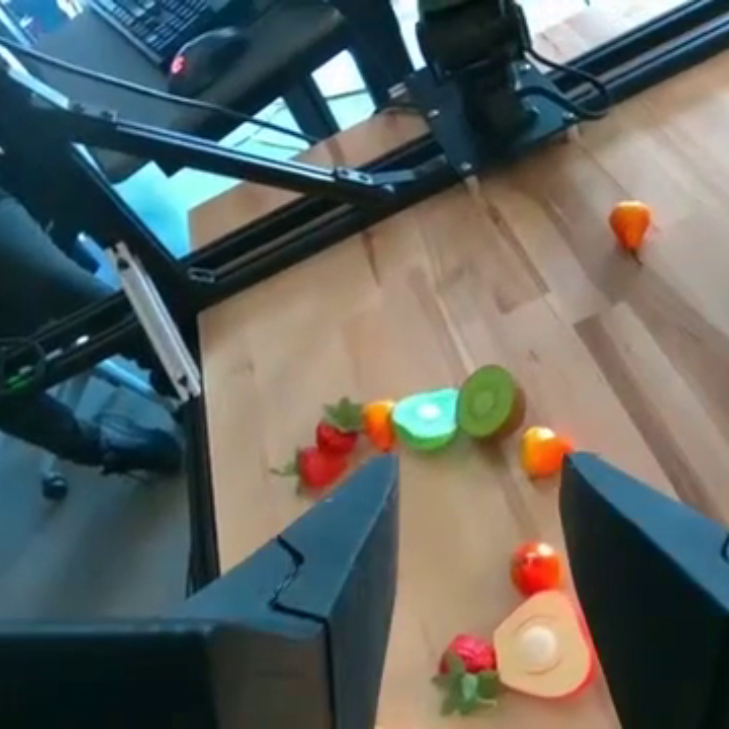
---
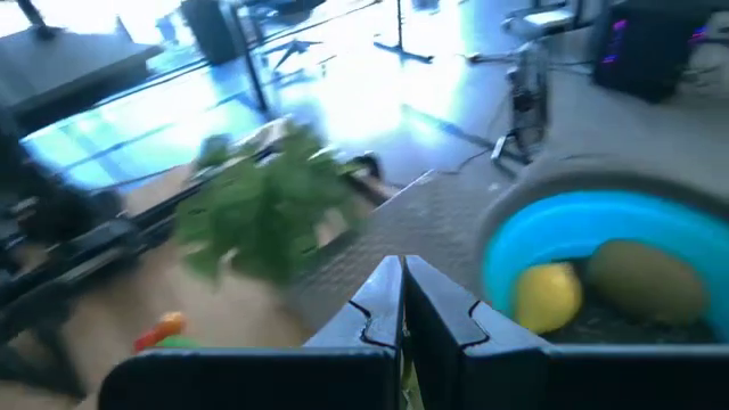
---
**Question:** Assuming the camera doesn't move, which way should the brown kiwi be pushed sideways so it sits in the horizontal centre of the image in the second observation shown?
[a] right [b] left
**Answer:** b

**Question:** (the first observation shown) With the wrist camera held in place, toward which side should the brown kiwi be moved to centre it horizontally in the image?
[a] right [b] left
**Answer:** b

